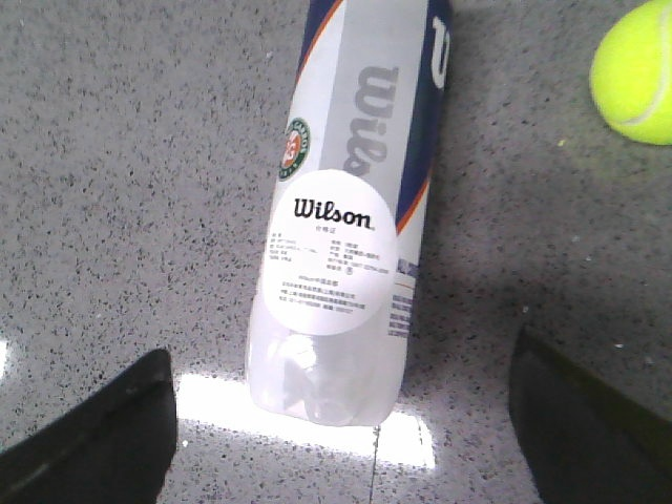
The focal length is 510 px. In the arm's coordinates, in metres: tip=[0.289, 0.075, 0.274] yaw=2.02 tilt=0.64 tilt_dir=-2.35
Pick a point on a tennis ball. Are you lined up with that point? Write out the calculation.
Tennis ball: pixel (631, 72)
Spot straight below the gripper: (397, 373)
Error right in the image ≈ 0.100 m
Error up in the image ≈ 0.113 m
Image right, in the arm's axes = (cos(yaw), sin(yaw)) = (cos(2.02), sin(2.02)) = (-0.434, 0.901)
Image up, in the arm's axes = (-sin(yaw), cos(yaw)) = (-0.901, -0.434)
Move = error right * image right + error up * image up = 0.100 * (-0.434, 0.901) + 0.113 * (-0.901, -0.434) = (-0.145, 0.041) m
New position = tip + move = (0.289, 0.075) + (-0.145, 0.041) = (0.144, 0.116) m
Length of the move = sqrt((-0.145)^2 + 0.041^2) = 0.151 m
Lined up (within 0.02 m)? 0.151 >= 0.02, so no
